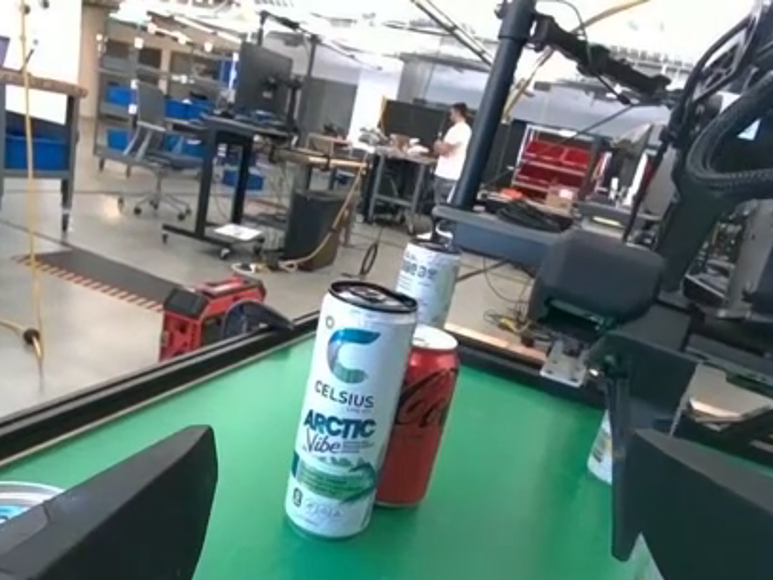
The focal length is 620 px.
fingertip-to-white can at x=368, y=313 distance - 0.227 m
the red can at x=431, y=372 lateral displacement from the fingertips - right 0.030 m
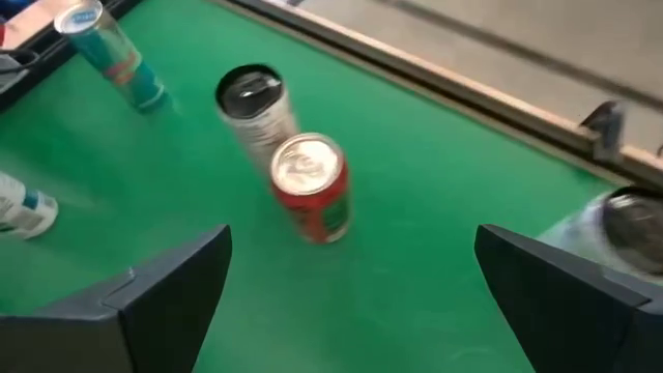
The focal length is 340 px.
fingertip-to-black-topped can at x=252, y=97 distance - 0.190 m
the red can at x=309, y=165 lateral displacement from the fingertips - left 0.027 m
